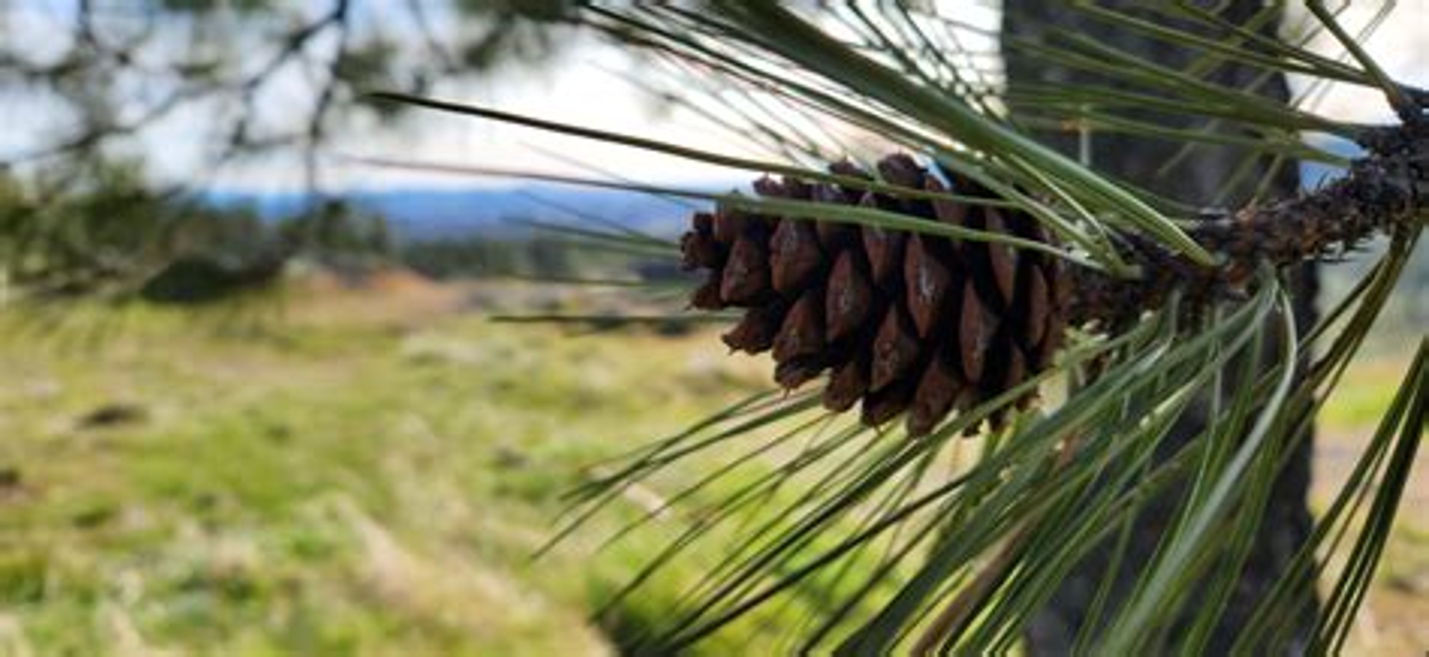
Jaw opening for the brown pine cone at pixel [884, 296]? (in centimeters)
6
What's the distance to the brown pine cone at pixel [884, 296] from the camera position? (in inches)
22
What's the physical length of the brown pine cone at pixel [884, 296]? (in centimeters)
9
